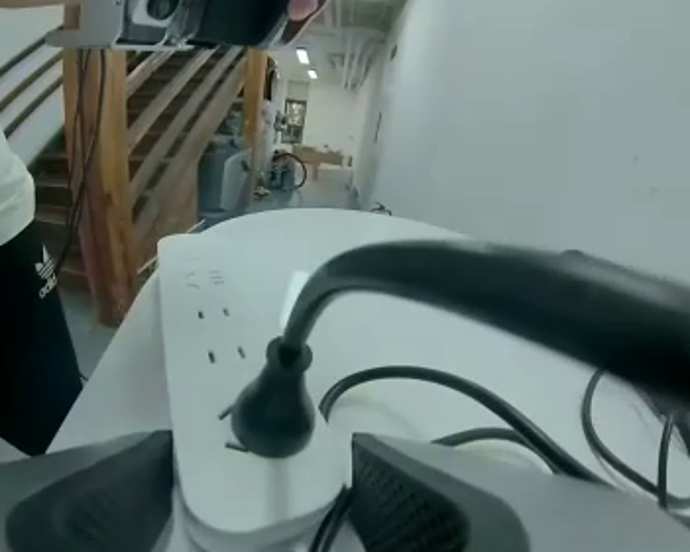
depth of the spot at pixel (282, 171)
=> 3166 millimetres
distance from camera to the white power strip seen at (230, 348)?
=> 101 millimetres
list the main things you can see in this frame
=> A white power strip with a black plug, black cables, a white table, two gripper fingers, a wooden staircase, part of a person in black Adidas pants, and a white wall.
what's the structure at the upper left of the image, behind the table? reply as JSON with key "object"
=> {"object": "wooden staircase"}
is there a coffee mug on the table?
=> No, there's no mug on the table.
